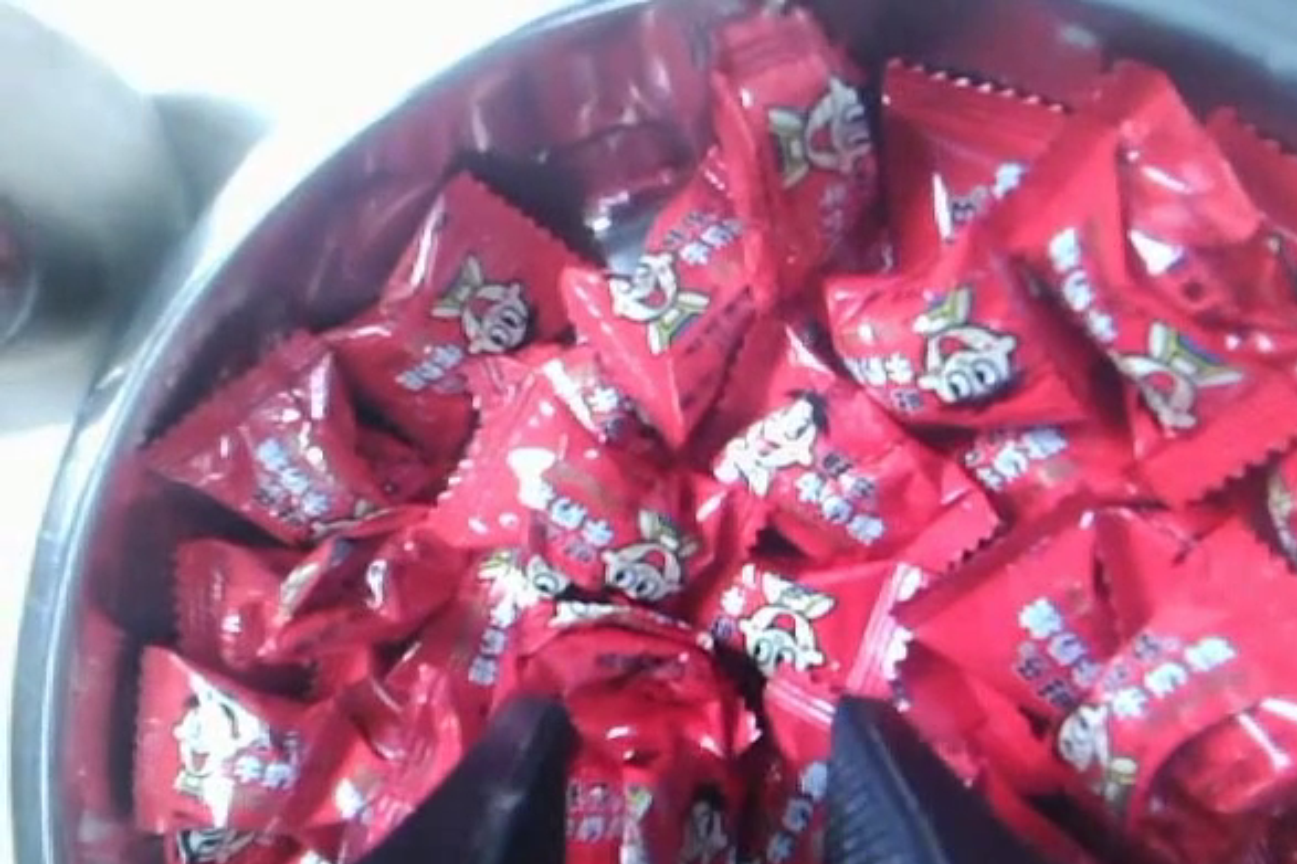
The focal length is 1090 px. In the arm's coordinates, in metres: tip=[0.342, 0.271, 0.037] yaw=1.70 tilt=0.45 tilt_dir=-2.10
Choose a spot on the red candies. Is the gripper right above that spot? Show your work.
Red candies: at (666, 540)
Spot straight below the gripper: (763, 710)
Error right in the picture ≈ -0.014 m
Error up in the picture ≈ 0.022 m
Picture right, in the arm's axes = (cos(yaw), sin(yaw)) = (cos(1.70), sin(1.70)) = (-0.129, 0.992)
Picture up, in the arm's axes = (-sin(yaw), cos(yaw)) = (-0.992, -0.129)
Move = error right × picture right + error up × picture up = -0.014 × (-0.129, 0.992) + 0.022 × (-0.992, -0.129) = (-0.020, -0.017) m
Goal = tip + move = (0.342, 0.271) + (-0.020, -0.017) = (0.322, 0.254) m
Distance to move = √((-0.020)² + (-0.017)²) = 0.026 m
Lined up (within 0.02 m)? 0.026 ≥ 0.02, so no
